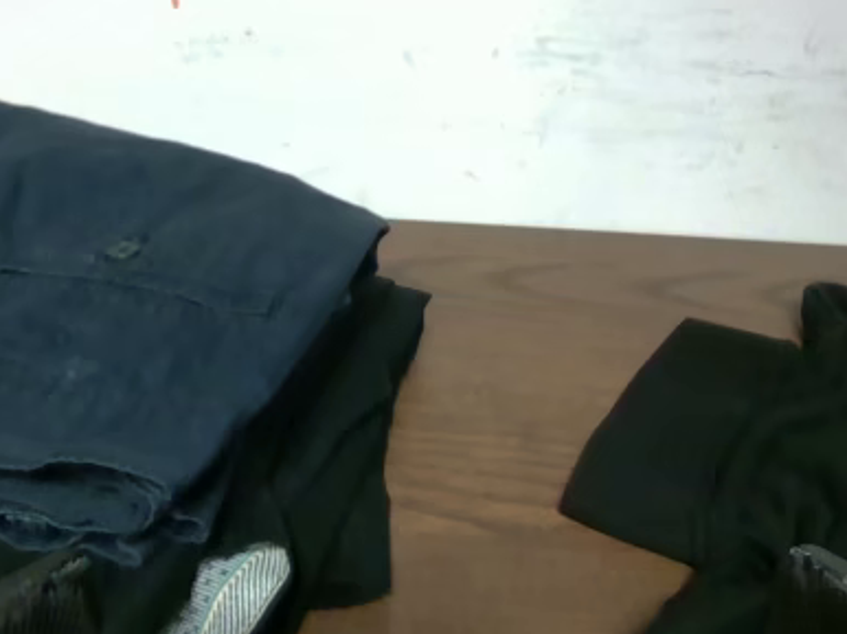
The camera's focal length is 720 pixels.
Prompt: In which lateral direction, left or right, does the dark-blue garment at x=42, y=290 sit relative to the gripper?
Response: Left

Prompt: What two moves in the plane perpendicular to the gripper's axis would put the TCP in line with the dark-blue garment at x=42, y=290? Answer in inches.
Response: 6.0 inches left, 1.3 inches down

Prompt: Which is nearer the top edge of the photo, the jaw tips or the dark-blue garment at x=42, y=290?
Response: The dark-blue garment at x=42, y=290

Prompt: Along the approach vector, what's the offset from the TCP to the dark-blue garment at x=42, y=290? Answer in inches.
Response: Approx. 7.1 inches

